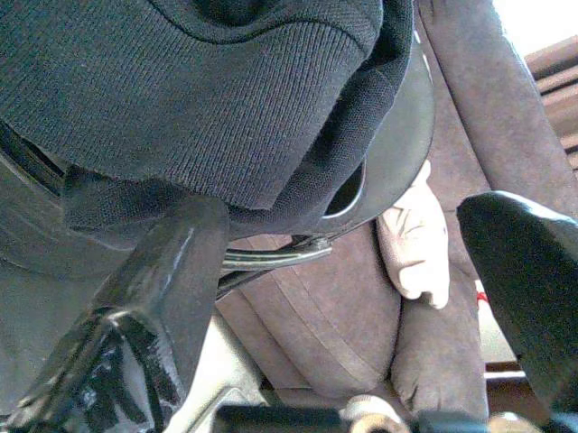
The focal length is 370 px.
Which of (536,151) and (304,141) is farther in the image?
(536,151)

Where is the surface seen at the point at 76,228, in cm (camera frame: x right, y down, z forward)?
(-7.3, 0.4, 12.5)

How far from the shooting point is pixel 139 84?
0.097 meters

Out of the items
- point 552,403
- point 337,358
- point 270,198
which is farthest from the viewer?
point 337,358

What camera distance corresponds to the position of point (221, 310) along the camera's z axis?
79.9 cm

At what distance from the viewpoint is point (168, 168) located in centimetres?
8.6

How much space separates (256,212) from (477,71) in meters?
1.069

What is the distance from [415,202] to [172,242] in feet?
2.794

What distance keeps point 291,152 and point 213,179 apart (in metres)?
0.023

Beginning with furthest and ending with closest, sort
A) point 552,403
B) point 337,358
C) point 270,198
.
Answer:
point 337,358
point 270,198
point 552,403

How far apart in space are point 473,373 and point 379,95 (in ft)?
2.993

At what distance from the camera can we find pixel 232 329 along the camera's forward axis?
826 millimetres

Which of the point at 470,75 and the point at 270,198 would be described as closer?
the point at 270,198

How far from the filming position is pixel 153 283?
0.200 feet

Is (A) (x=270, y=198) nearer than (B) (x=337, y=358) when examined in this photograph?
Yes

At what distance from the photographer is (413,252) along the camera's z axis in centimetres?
80.1

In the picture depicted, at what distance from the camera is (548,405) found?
69 mm

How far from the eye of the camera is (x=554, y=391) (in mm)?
69

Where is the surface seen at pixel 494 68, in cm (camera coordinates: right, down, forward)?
(54.4, -39.4, 94.5)

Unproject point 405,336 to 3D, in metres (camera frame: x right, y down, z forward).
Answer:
(0.269, 0.275, 0.834)

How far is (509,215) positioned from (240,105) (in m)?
0.069

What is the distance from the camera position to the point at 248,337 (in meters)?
0.823

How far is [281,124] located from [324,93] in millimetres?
15
